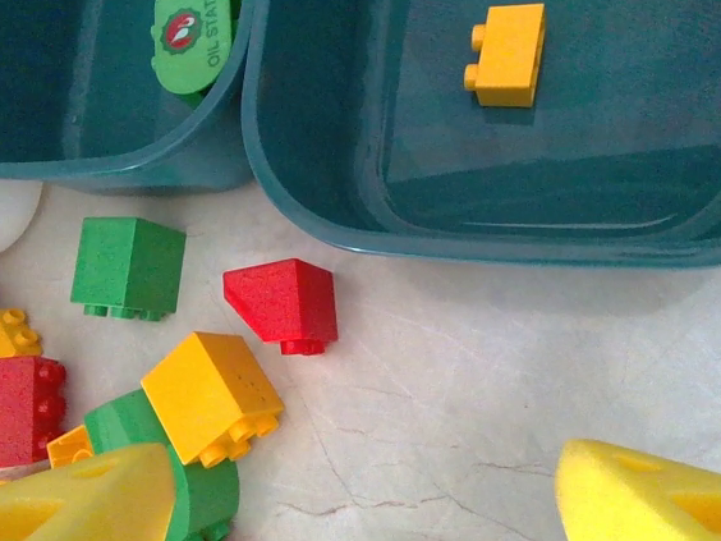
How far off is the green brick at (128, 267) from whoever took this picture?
0.207 metres.
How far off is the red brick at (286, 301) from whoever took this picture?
0.177 metres.
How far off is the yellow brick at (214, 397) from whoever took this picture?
0.181 metres.
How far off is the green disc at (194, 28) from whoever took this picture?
0.210 metres.
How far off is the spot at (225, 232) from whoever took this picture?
0.230 metres.
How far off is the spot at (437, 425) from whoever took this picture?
0.182 metres.
